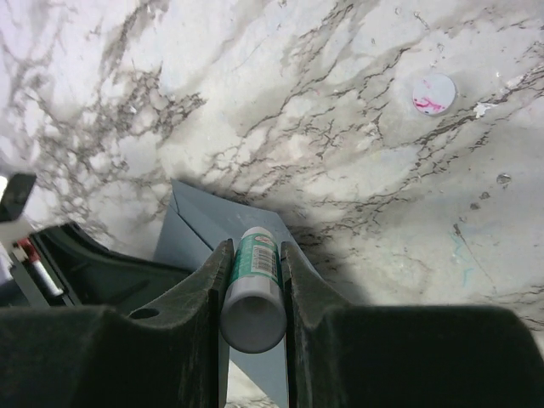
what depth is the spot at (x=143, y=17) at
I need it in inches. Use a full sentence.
The depth of the spot at (x=143, y=17) is 11.1 in.
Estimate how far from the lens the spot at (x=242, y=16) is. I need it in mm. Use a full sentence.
The range from the camera to the spot at (x=242, y=16) is 232 mm.
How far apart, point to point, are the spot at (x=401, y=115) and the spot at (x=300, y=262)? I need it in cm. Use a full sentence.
A straight line from the spot at (x=401, y=115) to the spot at (x=300, y=262) would be 12.2 cm long.
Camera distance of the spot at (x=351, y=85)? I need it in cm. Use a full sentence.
The distance between the lens and the spot at (x=351, y=85) is 20.2 cm.
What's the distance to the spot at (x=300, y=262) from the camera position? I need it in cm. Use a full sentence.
Measured from the camera, the spot at (x=300, y=262) is 11.6 cm away.
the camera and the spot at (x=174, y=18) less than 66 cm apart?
Yes.
